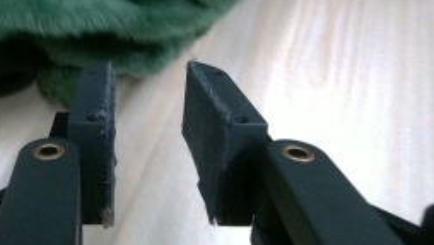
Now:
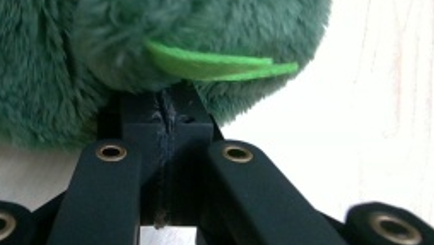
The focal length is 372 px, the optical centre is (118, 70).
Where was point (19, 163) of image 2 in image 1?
[31, 104]
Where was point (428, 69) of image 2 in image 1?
[356, 41]
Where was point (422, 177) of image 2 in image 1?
[345, 117]
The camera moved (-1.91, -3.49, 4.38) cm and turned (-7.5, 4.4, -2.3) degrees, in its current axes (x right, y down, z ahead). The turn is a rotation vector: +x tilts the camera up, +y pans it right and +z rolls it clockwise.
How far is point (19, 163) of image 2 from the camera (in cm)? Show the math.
In image 1: (31, 104)
Lens distortion: small
Without the rotation = (31, 104) rotated by (7.5, -4.4, 2.3) degrees = (0, 51)
Parallax in y = 51 − 163 = -112 px
Pixels from centre = 51 − 70 = -19 px
Depth = (focal length × move down − pixels from centre × move ahead) ÷ parallax = (372 × (-3.49) − (-19) × 4.38) ÷ (-112) = (-1298.28 − (-83.22)) ÷ (-112) = -1215.06 ÷ (-112) = 10.8 cm
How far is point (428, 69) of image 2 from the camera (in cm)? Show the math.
In image 1: (356, 41)
Lens distortion: small
Without the rotation = (356, 41) rotated by (7.5, -4.4, 2.3) degrees = (323, 2)
Parallax in x = 323 − 428 = -105 px
Pixels from centre = 323 − 118 = 205 px
Depth = (focal length × move right − pixels from centre × move ahead) ÷ parallax = (372 × (-1.91) − 205 × 4.38) ÷ (-105) = (-710.52 − 897.9) ÷ (-105) = -1608.42 ÷ (-105) = 15.3 cm
